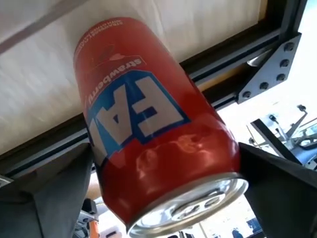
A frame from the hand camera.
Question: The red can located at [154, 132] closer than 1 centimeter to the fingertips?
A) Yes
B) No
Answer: B

